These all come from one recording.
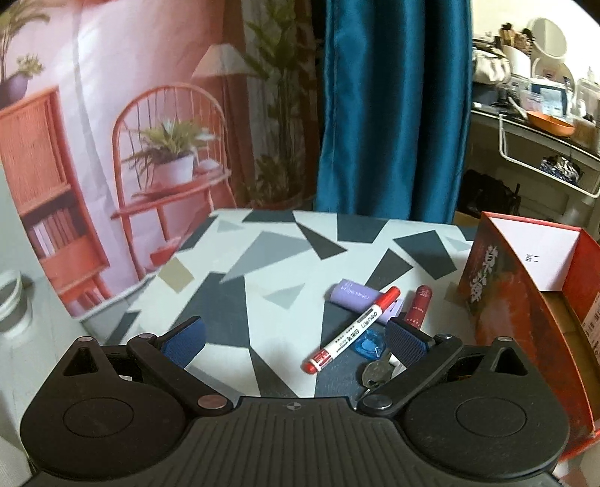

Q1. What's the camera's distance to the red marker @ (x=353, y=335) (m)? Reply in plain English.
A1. 0.295 meters, roughly.

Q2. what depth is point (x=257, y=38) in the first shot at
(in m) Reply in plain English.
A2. Approximately 0.836 meters.

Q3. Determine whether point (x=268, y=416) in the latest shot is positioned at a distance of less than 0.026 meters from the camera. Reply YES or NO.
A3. NO

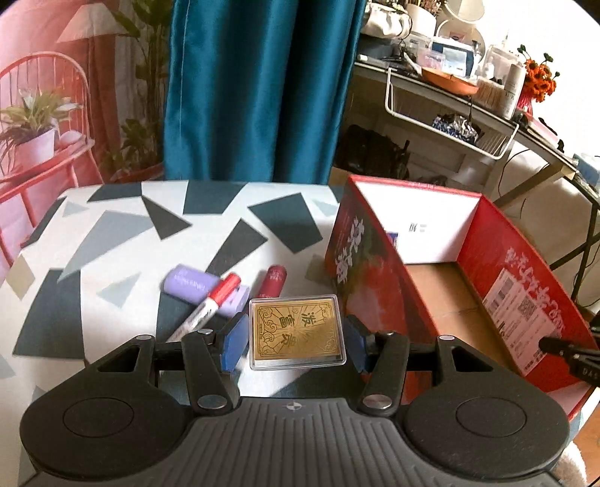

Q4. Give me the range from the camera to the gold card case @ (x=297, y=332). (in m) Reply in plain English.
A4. About 0.136 meters.

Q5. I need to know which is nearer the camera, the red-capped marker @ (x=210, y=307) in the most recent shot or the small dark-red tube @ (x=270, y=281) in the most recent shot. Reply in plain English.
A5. the red-capped marker

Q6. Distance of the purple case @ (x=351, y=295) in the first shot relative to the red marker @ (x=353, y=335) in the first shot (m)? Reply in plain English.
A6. 0.068 meters or so.

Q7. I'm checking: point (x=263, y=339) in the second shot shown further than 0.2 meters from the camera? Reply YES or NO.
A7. NO

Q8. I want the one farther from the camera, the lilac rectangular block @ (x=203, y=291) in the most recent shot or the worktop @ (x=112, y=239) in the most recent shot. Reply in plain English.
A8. The worktop is farther.

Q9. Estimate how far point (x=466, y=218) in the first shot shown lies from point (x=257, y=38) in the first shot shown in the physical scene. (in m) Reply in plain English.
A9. ~1.021 meters

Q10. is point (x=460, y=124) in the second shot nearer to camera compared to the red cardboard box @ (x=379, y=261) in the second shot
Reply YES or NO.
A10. NO

